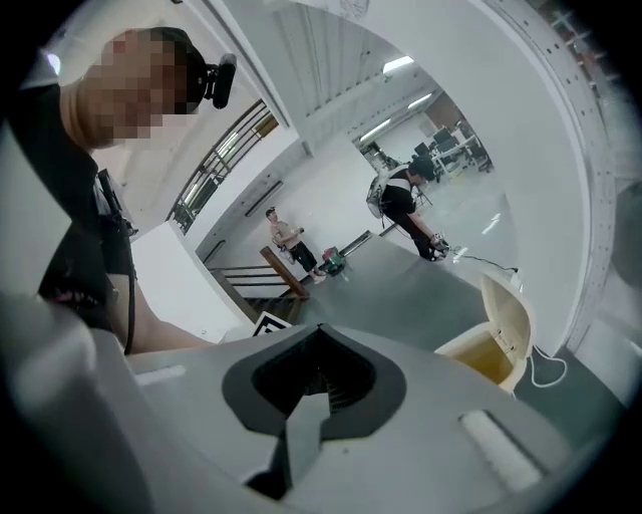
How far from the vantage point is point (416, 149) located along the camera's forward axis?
12.833ft

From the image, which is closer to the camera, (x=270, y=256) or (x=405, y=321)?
(x=405, y=321)

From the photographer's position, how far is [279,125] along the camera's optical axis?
223.4 centimetres

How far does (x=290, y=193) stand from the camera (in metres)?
3.689

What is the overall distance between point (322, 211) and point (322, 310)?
2543mm

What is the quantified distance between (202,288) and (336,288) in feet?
6.158

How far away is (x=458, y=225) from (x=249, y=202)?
173.24 inches

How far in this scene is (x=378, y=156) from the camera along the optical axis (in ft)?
18.107

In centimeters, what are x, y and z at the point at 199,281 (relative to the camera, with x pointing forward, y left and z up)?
(127.9, 124.2, -28.7)

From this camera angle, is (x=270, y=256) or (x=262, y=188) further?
(x=262, y=188)

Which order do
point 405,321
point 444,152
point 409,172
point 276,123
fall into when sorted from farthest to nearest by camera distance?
point 444,152 → point 276,123 → point 409,172 → point 405,321

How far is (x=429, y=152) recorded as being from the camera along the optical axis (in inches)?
138.86

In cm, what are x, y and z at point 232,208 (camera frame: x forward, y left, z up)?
(288.5, 190.0, 96.0)

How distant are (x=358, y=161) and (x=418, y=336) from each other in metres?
3.952

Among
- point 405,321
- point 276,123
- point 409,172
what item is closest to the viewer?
point 405,321

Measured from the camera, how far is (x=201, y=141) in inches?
143.37

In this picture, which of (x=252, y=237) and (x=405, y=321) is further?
(x=252, y=237)

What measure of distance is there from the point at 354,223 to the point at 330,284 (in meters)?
1.864

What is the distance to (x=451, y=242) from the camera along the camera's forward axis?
1.684 meters

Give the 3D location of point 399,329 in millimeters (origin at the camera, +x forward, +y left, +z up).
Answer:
(968, -572, -559)

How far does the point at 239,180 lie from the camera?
2.557 m

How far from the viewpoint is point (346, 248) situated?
390.0cm

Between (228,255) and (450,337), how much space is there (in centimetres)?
491.5
